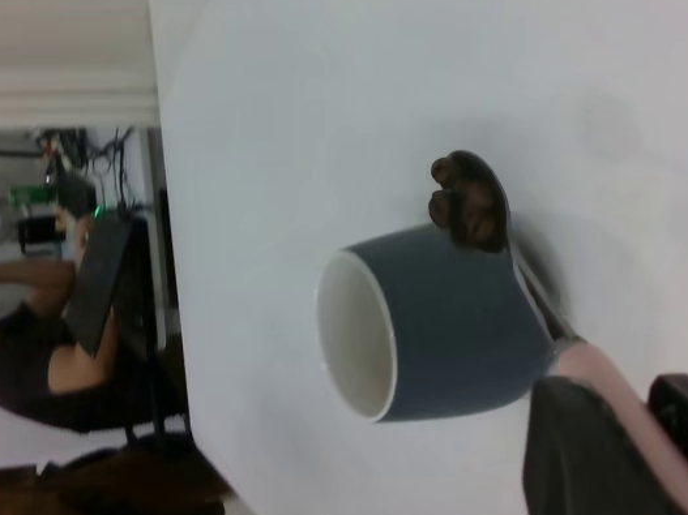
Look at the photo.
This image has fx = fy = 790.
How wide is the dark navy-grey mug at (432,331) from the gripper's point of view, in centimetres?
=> 9.9 centimetres or so.
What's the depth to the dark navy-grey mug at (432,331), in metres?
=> I'd estimate 0.325 metres.
